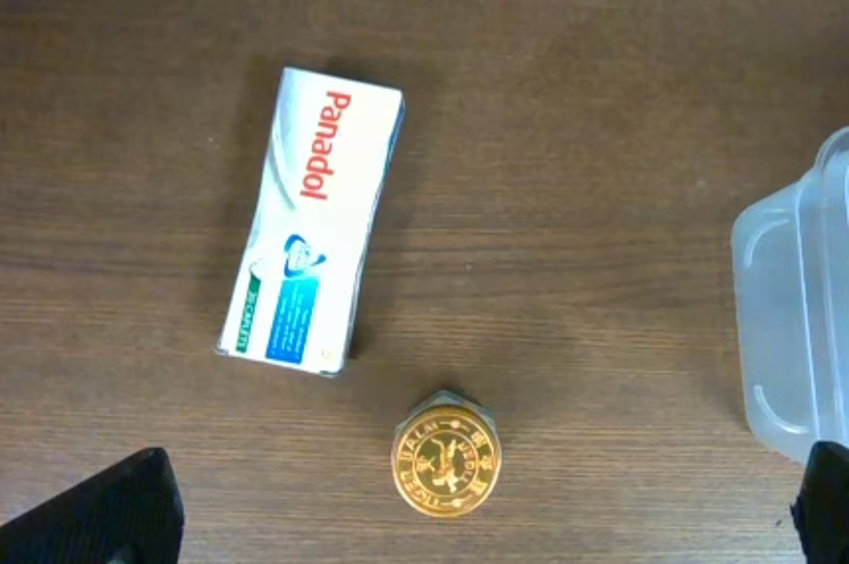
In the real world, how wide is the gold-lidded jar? approx. 4.2 cm
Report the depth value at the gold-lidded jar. approx. 23.0 cm
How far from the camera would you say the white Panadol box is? approx. 25.8 cm
